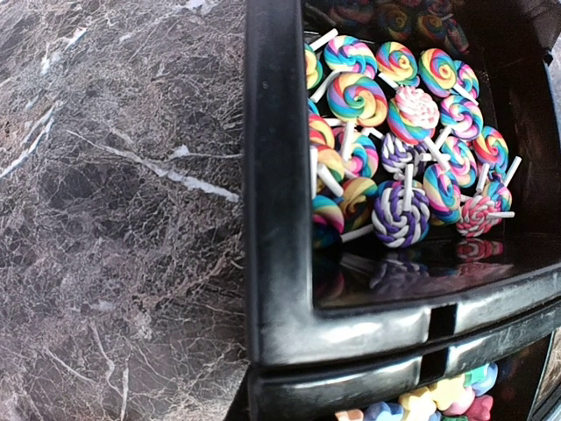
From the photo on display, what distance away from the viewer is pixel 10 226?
0.143m

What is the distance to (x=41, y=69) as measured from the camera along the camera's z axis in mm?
150

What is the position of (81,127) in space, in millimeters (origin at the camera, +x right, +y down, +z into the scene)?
(-116, -51, 153)

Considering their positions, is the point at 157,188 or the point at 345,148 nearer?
the point at 345,148

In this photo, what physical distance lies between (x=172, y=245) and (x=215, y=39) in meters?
0.128

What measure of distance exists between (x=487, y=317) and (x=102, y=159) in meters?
0.185

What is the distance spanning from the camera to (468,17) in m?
0.098

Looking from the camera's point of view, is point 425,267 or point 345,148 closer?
point 425,267

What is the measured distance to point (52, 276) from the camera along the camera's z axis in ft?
0.477

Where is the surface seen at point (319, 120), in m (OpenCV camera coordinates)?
(0.018, -0.034, 0.109)

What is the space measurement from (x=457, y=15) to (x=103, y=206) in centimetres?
20.7

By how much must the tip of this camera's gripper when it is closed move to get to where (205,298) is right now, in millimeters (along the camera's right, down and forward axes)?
(-39, -7, 65)

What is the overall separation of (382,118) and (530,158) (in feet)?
0.316

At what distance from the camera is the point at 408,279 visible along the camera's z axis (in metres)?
0.061

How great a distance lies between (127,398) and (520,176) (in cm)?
26.5

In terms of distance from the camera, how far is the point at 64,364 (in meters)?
0.142

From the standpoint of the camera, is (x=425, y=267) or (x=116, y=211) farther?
(x=116, y=211)

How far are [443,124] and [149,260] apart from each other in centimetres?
16.8

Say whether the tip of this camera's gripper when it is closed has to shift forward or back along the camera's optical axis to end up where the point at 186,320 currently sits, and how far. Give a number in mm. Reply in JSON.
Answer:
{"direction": "forward", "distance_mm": 63}

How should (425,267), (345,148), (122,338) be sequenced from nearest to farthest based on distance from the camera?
1. (425,267)
2. (345,148)
3. (122,338)

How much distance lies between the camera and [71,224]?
0.149m

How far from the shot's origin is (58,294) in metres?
0.145

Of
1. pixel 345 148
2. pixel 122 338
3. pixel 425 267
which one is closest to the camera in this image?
pixel 425 267

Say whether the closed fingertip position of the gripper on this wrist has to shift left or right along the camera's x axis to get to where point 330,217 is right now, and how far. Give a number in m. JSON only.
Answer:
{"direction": "right", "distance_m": 0.017}

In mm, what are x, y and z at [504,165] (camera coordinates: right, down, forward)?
(122, -24, 125)

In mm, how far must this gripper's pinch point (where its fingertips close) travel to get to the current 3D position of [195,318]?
78

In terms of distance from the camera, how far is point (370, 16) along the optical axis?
0.351ft
